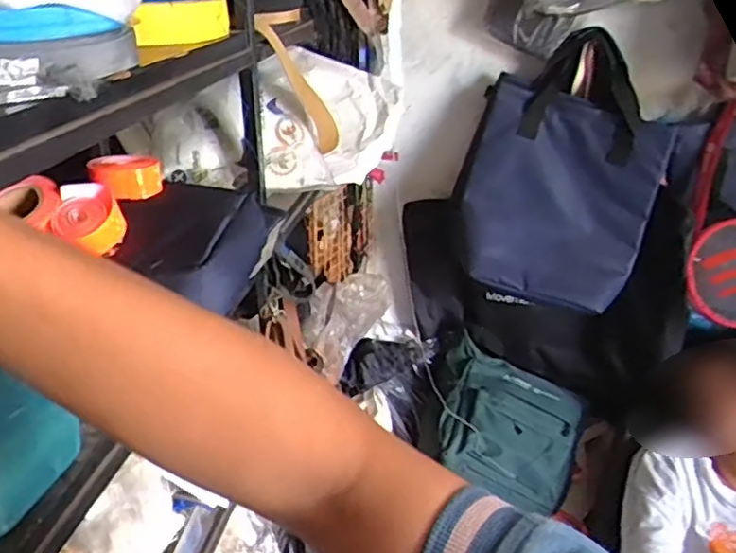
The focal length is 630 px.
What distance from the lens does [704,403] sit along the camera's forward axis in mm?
1380

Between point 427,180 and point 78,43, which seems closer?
point 78,43

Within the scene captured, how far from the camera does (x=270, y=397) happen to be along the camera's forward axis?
260 mm

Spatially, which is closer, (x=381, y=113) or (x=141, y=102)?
(x=141, y=102)

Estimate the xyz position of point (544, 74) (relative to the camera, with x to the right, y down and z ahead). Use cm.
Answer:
(33.1, -37.9, 119.0)

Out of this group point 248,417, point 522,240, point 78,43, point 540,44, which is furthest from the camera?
point 522,240

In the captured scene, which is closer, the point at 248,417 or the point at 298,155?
the point at 248,417

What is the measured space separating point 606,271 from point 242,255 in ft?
2.87

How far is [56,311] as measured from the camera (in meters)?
0.22

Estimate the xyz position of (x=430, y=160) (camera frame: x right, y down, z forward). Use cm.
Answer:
(13.5, -24.9, 136.3)

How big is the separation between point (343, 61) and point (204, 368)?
92.8 centimetres

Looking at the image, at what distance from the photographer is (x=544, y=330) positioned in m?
1.44

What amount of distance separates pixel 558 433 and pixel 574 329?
0.24 meters

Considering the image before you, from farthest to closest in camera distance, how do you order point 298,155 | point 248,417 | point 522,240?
point 522,240 → point 298,155 → point 248,417

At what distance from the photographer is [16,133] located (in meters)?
0.39

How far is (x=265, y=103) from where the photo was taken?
0.84 meters

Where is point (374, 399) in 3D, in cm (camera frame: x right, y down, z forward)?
(1.4, 27.9, 144.6)

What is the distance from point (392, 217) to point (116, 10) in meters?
0.89

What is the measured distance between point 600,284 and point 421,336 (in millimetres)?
480

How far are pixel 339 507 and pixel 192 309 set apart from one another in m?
0.10

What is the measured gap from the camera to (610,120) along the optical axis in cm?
117.8

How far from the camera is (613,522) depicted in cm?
138.7

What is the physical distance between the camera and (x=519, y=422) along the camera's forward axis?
4.532ft
